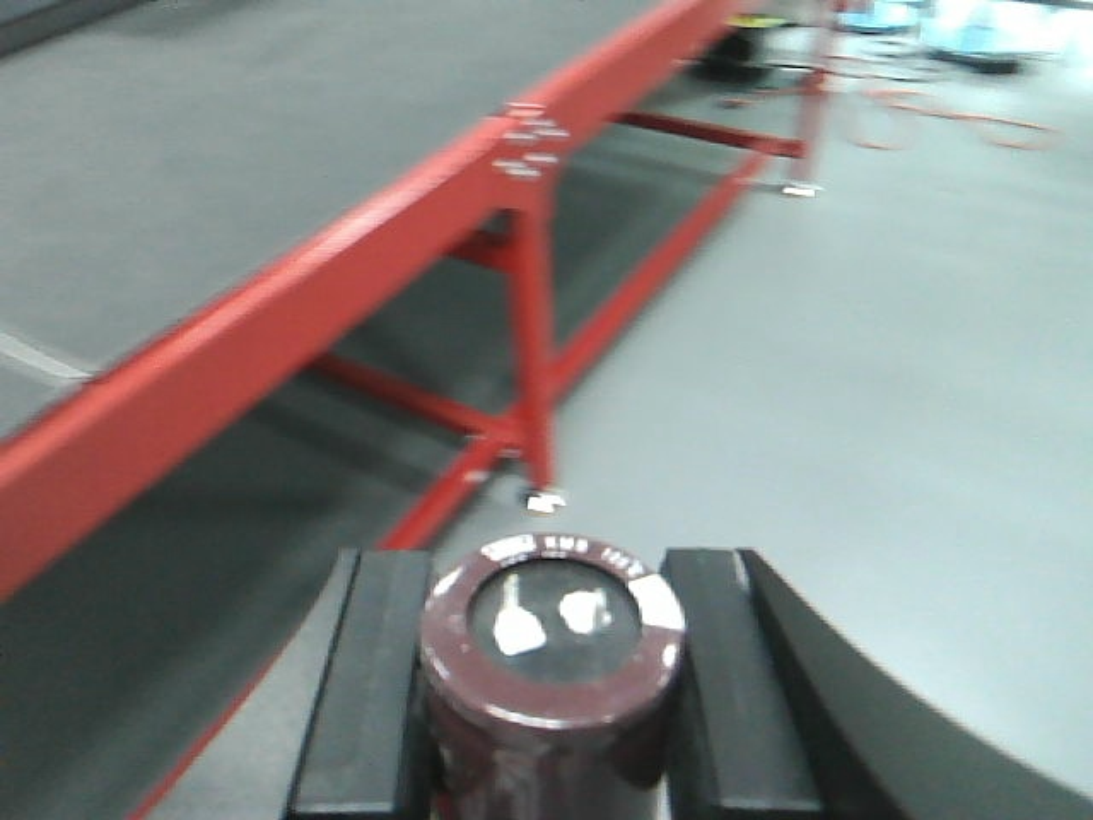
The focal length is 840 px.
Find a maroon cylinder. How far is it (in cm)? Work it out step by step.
Position in the image: (552, 632)
Edges: (426, 676), (673, 676)
Size in the image = 673 - 426 = 247 px
True size ~ 2.8 cm
Depth = focal length * true size / size in the image = 840 * 2.8 / 247 = 9.5 cm
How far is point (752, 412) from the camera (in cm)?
170.8
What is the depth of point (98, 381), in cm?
66.8
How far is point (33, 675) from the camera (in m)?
1.320
